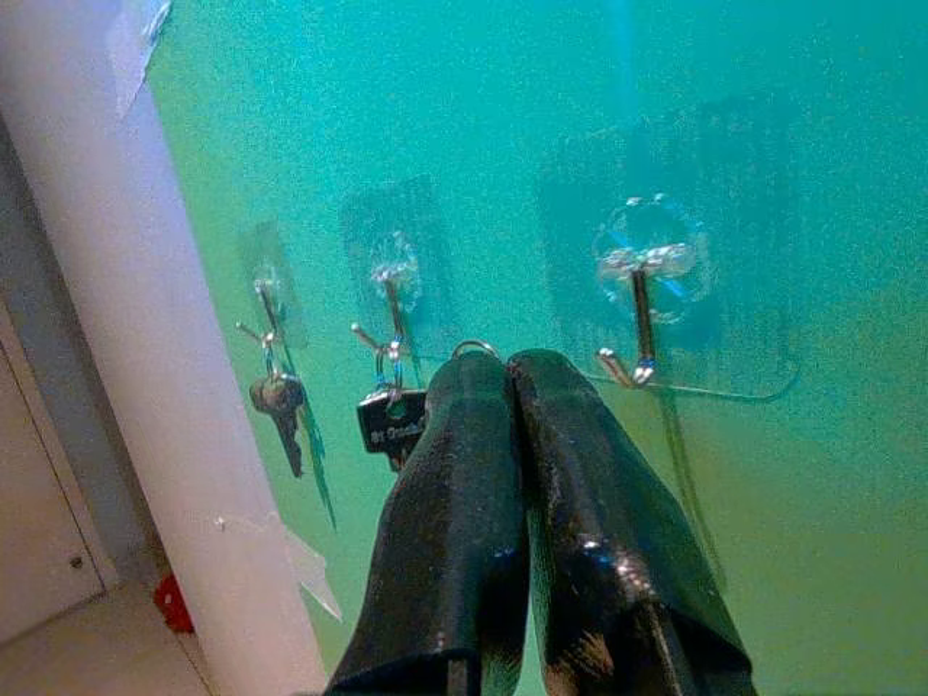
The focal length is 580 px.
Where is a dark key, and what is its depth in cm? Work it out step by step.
Location: (392, 427)
Edges: (391, 403), (391, 469)
Apparent size = 469 − 403 = 66 px
Real size ≈ 2.3 cm
Distance from the camera = focal length × real size / apparent size = 580 × 2.3 / 66 = 20.2 cm
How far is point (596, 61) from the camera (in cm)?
11.6
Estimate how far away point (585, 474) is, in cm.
6.6
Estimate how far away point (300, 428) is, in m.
0.291
